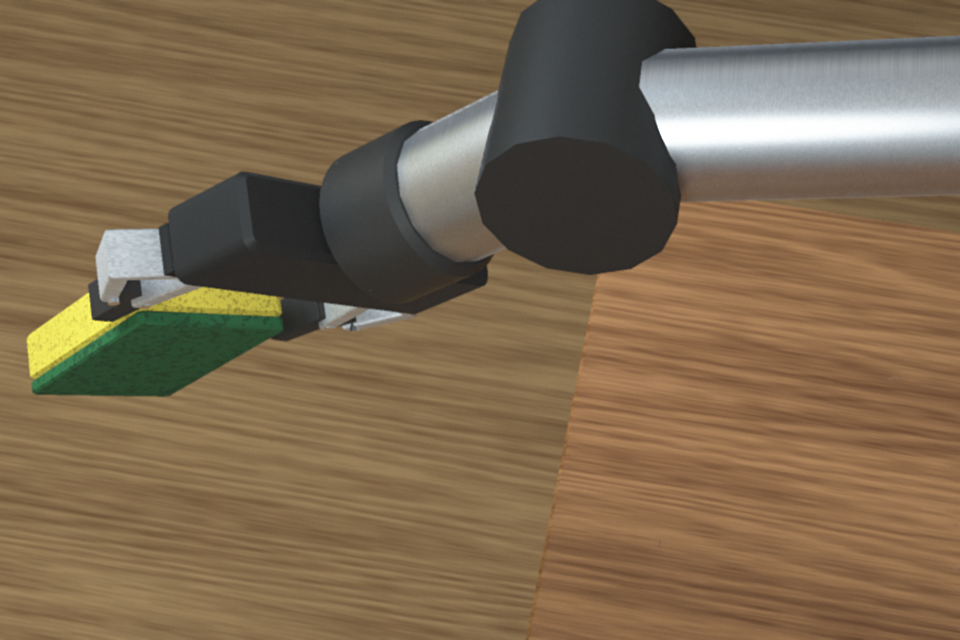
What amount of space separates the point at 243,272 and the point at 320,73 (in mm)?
1523

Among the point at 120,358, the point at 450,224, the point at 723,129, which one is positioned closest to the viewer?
the point at 723,129

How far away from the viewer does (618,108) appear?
0.64 m

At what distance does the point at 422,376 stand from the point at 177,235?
4.059 feet

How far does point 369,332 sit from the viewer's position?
1.99 meters

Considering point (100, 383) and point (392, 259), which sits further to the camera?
point (100, 383)

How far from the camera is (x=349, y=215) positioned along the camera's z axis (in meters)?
0.71

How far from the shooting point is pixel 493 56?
2243 millimetres

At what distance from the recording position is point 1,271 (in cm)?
202.8

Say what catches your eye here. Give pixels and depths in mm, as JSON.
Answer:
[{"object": "sponge", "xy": [149, 344], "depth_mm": 804}]

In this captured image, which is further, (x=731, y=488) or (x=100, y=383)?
(x=731, y=488)

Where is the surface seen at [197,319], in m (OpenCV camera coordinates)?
(-0.115, 0.000, 0.789)

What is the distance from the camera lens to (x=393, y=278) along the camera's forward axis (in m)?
0.72

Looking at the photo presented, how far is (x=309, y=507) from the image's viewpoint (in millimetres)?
1858

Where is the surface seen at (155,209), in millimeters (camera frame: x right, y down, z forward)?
(-350, -119, 2086)

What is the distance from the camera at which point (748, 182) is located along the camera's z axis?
649 millimetres

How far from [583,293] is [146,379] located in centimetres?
120.1

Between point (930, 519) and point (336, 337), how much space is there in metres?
1.11
